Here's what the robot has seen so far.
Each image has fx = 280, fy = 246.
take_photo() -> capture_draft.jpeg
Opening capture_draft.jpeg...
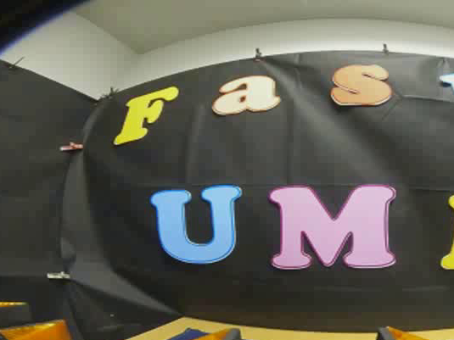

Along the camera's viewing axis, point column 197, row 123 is 94.6 cm out.
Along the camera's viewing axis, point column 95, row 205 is 110.0 cm out.
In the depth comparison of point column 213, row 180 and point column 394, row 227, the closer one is point column 394, row 227.
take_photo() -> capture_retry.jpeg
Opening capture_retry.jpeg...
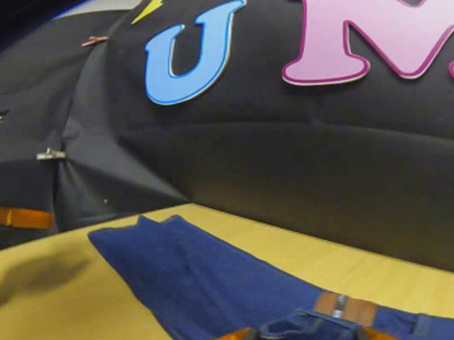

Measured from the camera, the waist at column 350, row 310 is 19.1 cm away.
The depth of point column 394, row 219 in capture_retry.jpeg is 30.3 cm.
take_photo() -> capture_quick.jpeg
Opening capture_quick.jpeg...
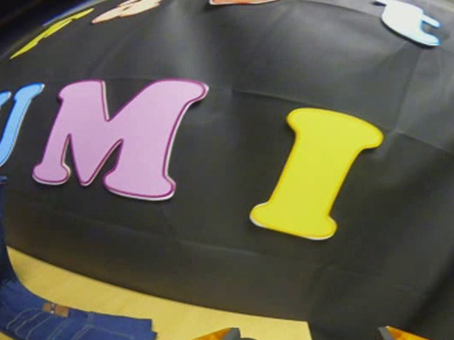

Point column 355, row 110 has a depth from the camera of 43.1 cm.
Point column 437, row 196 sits 37.9 cm from the camera.
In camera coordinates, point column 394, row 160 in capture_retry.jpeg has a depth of 28.2 cm.
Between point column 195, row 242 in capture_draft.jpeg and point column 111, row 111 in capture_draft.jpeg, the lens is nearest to point column 195, row 242 in capture_draft.jpeg.
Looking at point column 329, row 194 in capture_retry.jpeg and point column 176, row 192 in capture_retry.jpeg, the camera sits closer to point column 329, row 194 in capture_retry.jpeg.
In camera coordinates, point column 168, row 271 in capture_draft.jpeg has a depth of 88.2 cm.
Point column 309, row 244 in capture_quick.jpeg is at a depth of 45.5 cm.
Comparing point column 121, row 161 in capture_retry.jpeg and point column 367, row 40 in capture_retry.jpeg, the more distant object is point column 121, row 161 in capture_retry.jpeg.
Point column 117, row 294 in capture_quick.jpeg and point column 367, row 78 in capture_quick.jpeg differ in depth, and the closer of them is point column 367, row 78 in capture_quick.jpeg.
